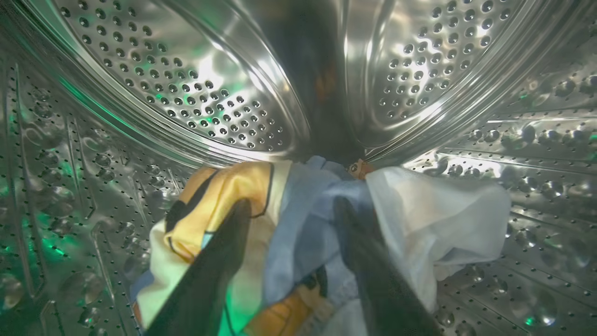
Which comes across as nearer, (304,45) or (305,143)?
(304,45)

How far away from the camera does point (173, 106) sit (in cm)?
29.6

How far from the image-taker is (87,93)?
0.845ft

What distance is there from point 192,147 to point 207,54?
137mm

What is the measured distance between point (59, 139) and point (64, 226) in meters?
0.093

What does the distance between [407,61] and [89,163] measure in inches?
14.42

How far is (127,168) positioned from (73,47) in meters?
0.144

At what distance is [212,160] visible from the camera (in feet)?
1.118

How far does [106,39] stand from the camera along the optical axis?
0.238 metres

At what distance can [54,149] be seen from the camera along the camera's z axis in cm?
22.2

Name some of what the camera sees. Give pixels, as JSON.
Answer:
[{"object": "clothes", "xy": [308, 219]}]

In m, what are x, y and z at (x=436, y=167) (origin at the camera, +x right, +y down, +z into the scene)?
(0.172, 0.009, 0.278)

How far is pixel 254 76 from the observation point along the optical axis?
255 millimetres

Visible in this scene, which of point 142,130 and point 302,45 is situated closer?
point 302,45

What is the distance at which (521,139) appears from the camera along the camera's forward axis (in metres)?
0.209

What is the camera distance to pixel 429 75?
0.849ft

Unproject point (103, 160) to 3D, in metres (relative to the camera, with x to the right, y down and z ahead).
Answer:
(-0.222, 0.000, 0.260)
